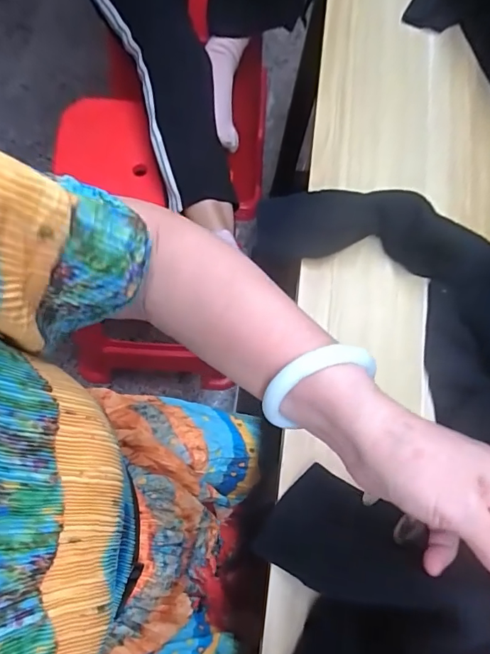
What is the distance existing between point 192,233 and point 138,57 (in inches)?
24.86

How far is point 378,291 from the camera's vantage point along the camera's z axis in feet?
1.78

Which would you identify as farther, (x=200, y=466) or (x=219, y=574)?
(x=219, y=574)

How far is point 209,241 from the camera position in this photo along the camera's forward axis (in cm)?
31.8

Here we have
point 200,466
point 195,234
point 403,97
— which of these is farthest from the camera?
point 403,97

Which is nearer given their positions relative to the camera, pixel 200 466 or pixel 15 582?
pixel 15 582

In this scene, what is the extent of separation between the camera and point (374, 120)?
66.0 cm

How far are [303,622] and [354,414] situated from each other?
0.25 m

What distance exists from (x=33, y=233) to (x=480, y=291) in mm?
440

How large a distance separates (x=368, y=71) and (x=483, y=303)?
1.242 ft

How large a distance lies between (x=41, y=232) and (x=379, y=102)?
1.890ft

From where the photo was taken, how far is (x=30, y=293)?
0.777 ft

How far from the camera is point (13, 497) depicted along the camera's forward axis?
20.5cm

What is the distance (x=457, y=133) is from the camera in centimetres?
62.6

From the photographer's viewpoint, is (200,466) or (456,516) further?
(200,466)

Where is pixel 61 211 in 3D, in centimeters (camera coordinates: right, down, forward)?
(-8.4, -4.7, 22.0)

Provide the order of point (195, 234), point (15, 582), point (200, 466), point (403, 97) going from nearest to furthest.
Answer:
point (15, 582) → point (195, 234) → point (200, 466) → point (403, 97)

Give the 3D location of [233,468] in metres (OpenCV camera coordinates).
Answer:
(-0.017, 0.207, 0.616)

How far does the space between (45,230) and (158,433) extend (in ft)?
1.28

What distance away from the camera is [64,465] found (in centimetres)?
23.3

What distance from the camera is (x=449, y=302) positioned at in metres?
0.52

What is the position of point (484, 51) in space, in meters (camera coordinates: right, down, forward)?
(0.287, -0.313, 0.681)

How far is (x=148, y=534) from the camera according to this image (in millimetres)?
421
